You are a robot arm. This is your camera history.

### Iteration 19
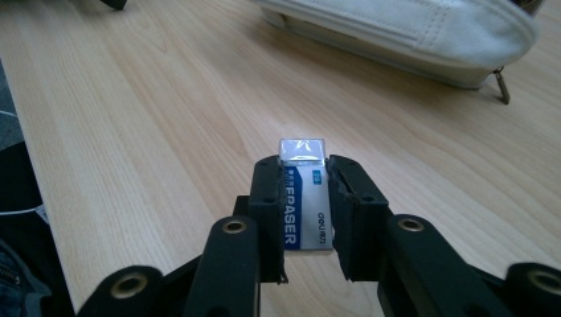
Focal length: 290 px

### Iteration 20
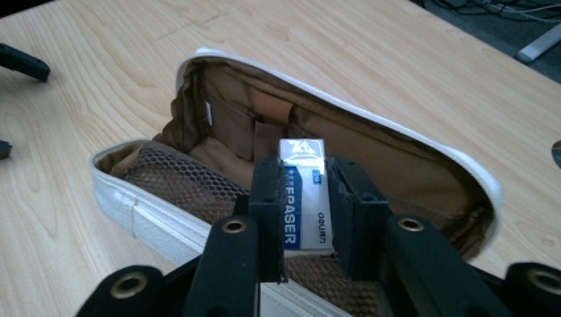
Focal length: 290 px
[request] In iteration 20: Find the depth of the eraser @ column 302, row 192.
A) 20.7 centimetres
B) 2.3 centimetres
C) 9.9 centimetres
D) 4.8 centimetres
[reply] C
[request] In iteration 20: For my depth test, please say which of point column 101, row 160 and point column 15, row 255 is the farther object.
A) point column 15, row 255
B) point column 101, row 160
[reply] A
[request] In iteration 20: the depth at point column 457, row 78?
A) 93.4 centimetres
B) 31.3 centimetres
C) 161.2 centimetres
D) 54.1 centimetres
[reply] B
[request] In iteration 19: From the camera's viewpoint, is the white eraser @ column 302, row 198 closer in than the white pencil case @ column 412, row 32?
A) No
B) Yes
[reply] B
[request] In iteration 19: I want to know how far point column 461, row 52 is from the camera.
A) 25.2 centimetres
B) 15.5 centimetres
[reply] B
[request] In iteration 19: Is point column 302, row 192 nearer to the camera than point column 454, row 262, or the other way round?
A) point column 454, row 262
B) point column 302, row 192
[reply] A
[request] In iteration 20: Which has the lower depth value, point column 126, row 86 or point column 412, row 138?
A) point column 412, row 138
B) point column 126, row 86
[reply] A
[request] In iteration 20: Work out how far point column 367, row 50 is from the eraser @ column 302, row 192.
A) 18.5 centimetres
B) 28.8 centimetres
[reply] B
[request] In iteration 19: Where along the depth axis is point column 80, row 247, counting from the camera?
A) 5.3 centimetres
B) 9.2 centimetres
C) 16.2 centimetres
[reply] C
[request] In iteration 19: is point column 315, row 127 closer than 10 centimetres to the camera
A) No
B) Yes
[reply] A
